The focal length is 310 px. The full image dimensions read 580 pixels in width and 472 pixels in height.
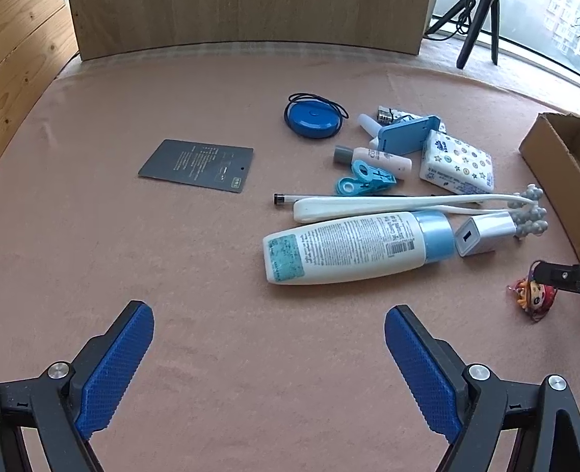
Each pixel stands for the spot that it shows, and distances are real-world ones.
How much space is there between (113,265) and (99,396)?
175 millimetres

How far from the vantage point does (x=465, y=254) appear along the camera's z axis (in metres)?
0.235

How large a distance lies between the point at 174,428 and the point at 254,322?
0.093m

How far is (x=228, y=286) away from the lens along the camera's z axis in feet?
0.711

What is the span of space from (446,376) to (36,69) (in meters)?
0.557

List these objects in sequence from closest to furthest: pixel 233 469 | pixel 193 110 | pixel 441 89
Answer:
pixel 233 469 < pixel 193 110 < pixel 441 89

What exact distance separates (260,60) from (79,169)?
0.259 m

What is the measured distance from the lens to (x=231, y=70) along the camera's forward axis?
34.8 cm

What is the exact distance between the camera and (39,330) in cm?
18.1

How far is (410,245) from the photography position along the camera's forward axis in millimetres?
211

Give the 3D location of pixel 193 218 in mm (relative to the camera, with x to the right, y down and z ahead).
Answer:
(-77, -13, 241)

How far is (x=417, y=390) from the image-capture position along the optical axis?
8.4 cm

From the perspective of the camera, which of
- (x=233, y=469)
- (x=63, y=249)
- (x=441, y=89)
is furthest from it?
(x=441, y=89)

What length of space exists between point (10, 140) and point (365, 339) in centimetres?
47.0

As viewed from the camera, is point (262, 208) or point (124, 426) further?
point (262, 208)

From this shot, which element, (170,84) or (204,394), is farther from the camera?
(170,84)

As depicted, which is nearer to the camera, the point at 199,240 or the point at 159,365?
the point at 159,365

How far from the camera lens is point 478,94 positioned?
0.371m

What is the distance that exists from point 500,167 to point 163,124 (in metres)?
0.381

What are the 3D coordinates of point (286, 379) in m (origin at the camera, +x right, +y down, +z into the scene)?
(-0.001, 0.093, 0.189)

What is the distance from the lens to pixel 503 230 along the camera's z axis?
215mm

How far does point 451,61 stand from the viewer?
1.378ft

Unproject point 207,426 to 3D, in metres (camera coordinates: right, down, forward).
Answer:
(-0.050, 0.123, 0.169)
